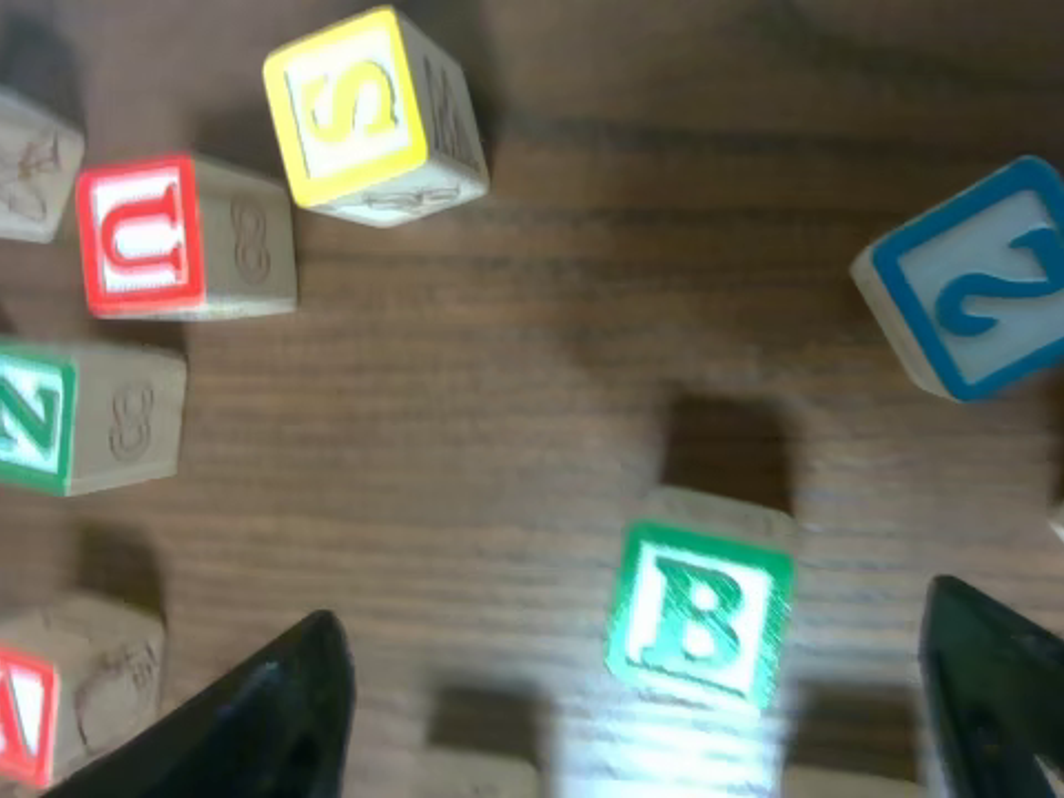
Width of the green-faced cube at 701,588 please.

Probably around 0.029 meters.

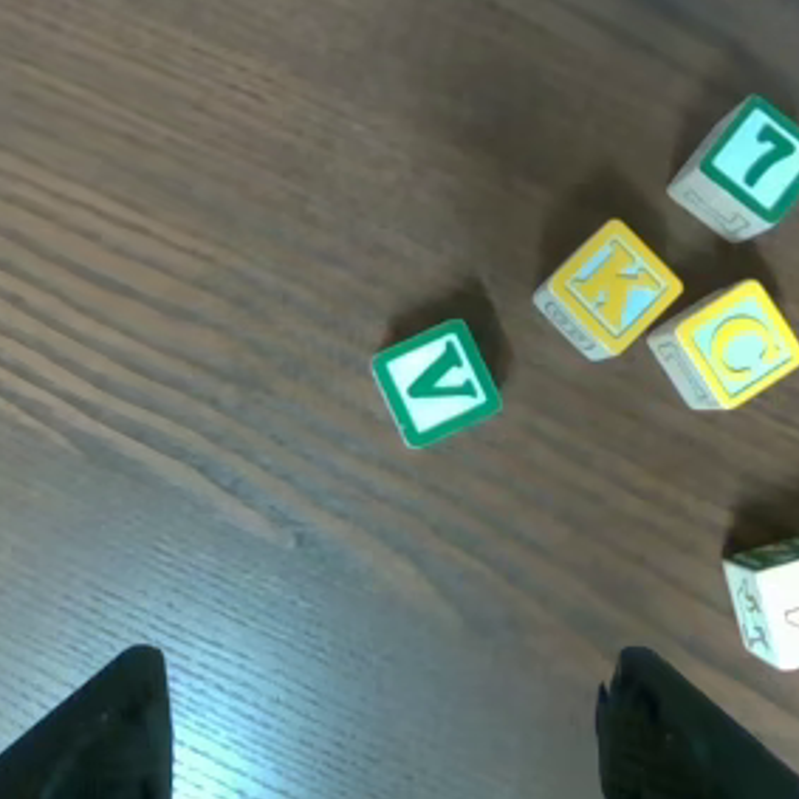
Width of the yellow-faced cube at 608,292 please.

Probably around 0.034 meters.

